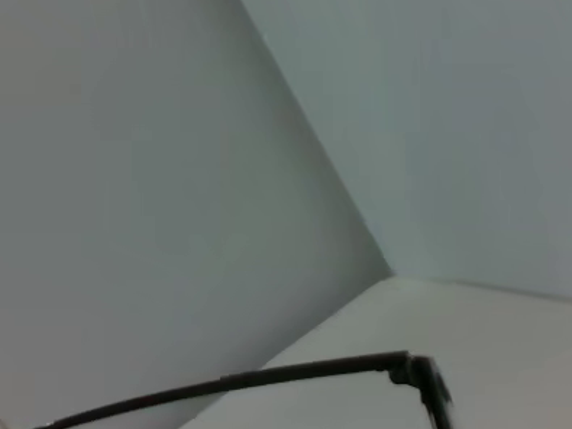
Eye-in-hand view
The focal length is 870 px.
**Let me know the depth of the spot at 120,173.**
78.3 centimeters

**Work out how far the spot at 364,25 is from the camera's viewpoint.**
67.6 centimeters

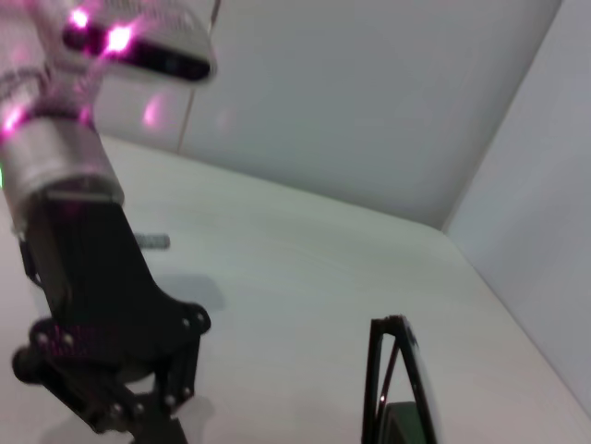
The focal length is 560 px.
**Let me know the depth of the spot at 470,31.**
68.9 centimeters

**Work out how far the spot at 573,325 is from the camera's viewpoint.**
53.0 centimeters

